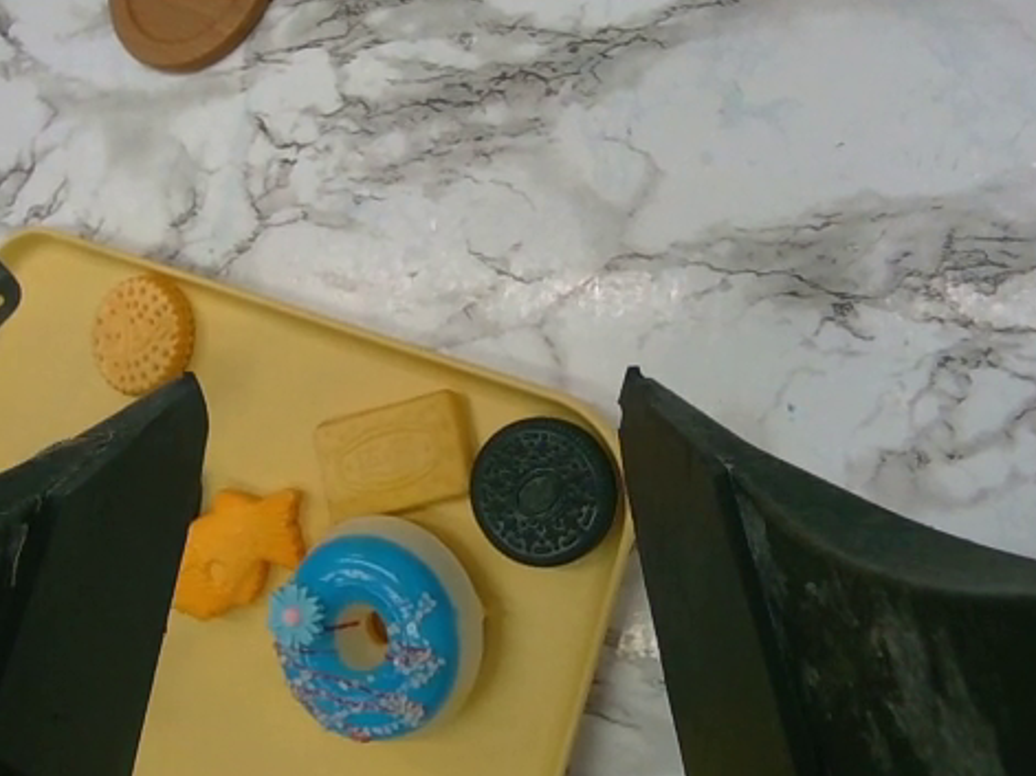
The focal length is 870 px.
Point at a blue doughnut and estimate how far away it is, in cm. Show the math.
Position in the image: (383, 568)
Edge pixels: (301, 704), (458, 562)
Size in the image = √((458 - 301)² + (704 - 562)²) = 212 px
Actual size ≈ 6.6 cm
Depth = focal length × actual size / size in the image = 870 × 6.6 / 212 = 27.1 cm
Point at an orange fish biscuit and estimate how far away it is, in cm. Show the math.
Position in the image: (247, 530)
Edge pixels: (239, 491), (239, 605)
Size in the image = 605 - 491 = 114 px
Actual size ≈ 4.1 cm
Depth = focal length × actual size / size in the image = 870 × 4.1 / 114 = 31.3 cm
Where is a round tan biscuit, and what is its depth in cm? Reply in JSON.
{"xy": [144, 328], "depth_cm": 34.3}
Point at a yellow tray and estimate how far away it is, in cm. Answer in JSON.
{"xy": [227, 739], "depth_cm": 31.4}
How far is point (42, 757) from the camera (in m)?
0.089
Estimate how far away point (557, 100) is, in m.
0.298
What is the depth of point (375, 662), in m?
0.270
